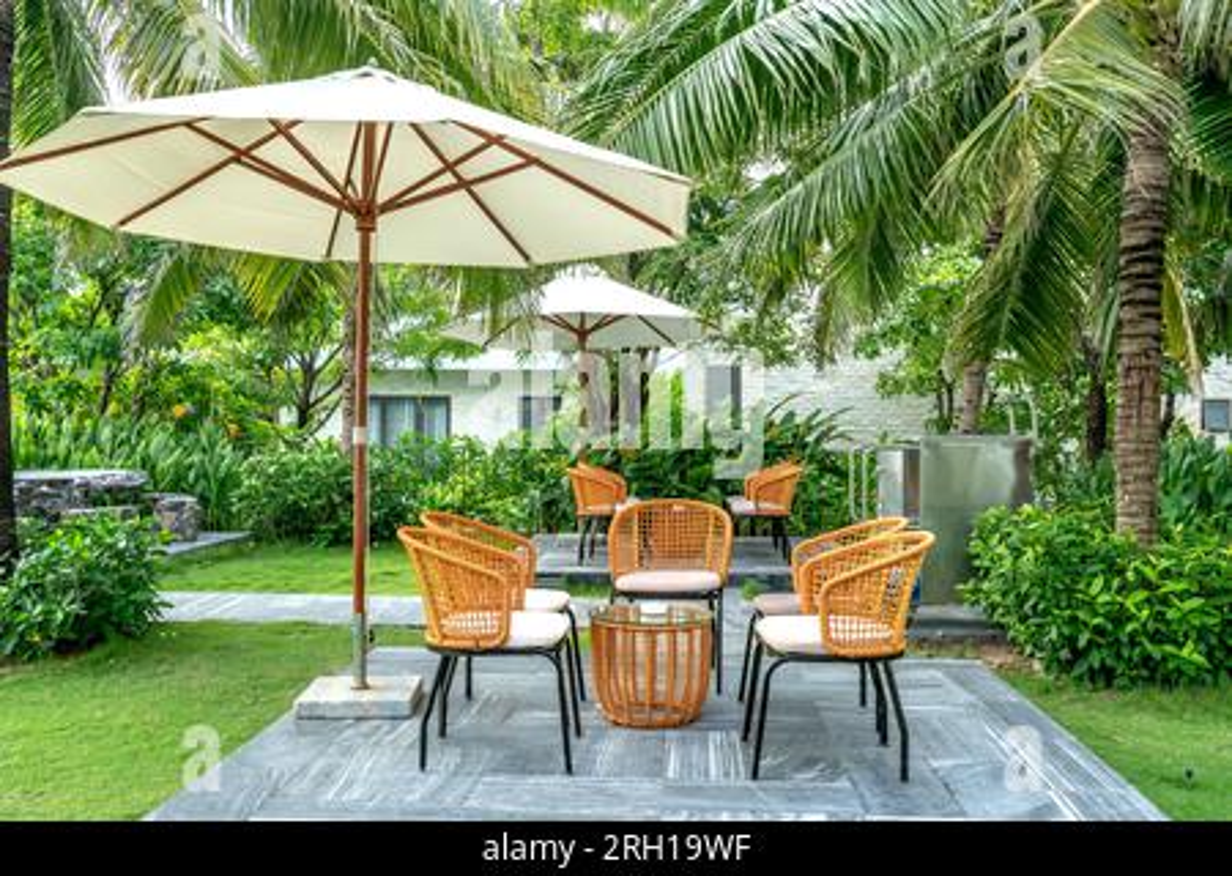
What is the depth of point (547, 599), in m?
5.15
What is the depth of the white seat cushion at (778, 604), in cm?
514.1
